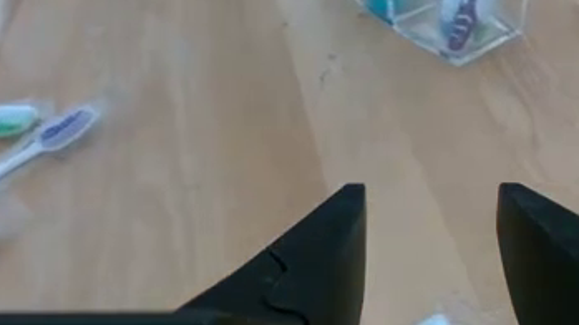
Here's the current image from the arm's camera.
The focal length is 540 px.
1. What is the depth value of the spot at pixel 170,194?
10.8 inches
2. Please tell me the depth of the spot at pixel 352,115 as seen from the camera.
11.3 inches
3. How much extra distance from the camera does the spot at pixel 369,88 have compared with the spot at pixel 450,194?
2.2 inches
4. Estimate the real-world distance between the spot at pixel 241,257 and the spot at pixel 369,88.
4.7 inches
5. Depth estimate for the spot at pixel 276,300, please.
2.5 inches
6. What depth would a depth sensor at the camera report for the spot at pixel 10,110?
12.8 inches
